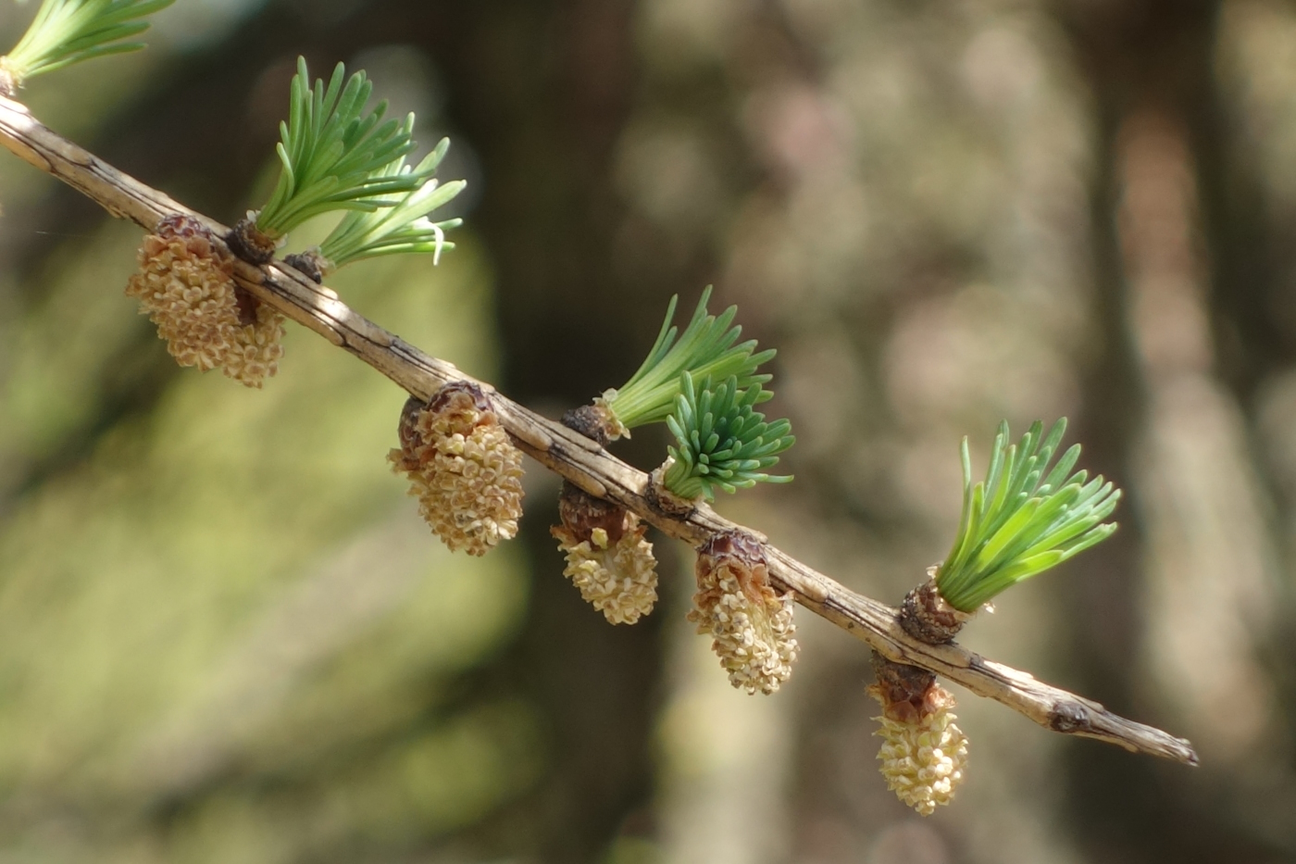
[request] How much jaw opening does the green needle cluster at pixel (x=1021, y=517) require? Roughly is fine.
[reply] 1 cm
[request] How far does the green needle cluster at pixel (x=1021, y=517) lie from the point of view of this shot? Roughly is fine.
[reply] 9 cm
[request] Estimate the real-world distance between the hanging catkin-like cone at pixel (x=204, y=304) and the green needle cluster at pixel (x=1021, y=517). Roughly is fine.
[reply] 5 cm
